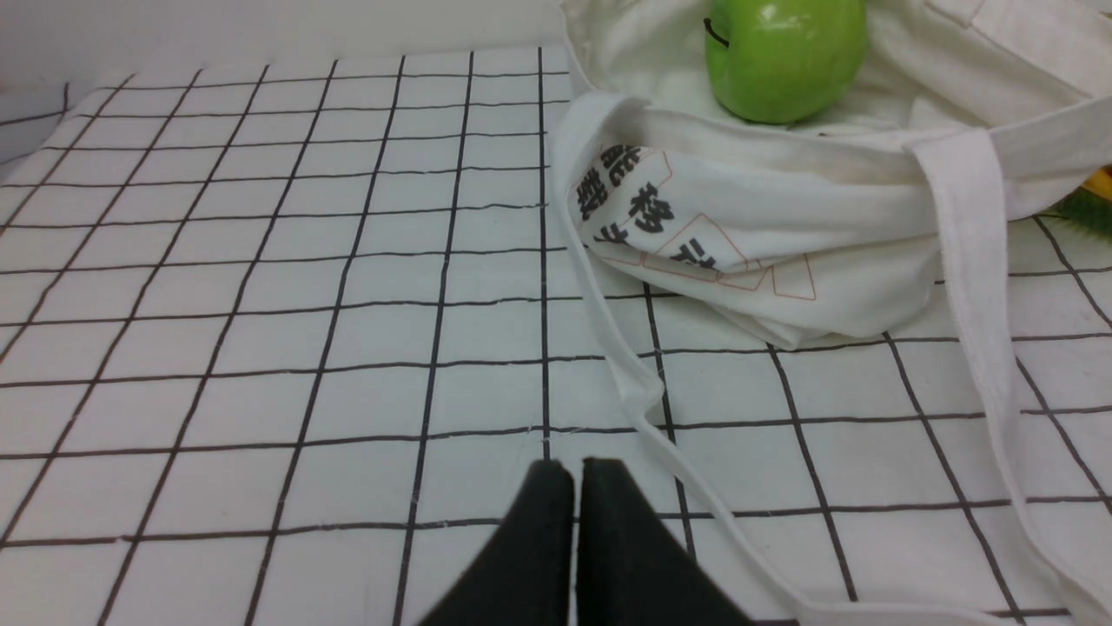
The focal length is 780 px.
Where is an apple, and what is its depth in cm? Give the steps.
Location: (782, 56)
Endpoints: (705, 63), (862, 63)
Size in pixels = 862 - 705 = 157 px
Actual size ~ 6.9 cm
Depth = focal length * actual size / size in pixels = 780 * 6.9 / 157 = 34.3 cm
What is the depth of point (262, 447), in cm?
29.4
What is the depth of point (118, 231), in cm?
39.9
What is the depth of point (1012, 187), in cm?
28.8
